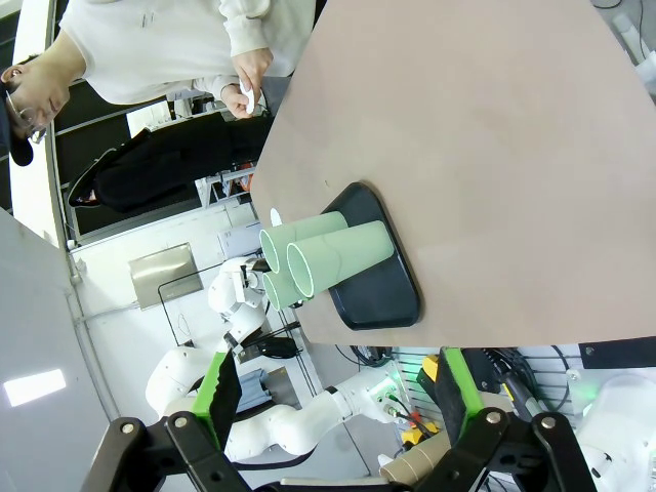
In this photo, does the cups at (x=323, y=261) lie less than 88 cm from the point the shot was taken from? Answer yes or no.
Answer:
yes
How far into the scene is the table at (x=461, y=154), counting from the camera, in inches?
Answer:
16.2 in
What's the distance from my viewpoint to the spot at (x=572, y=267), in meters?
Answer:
0.323 m
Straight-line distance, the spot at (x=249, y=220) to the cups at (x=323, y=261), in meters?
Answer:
4.190 m
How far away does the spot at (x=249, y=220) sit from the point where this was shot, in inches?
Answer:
180.4 in
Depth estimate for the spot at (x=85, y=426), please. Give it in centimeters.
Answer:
260.1 cm
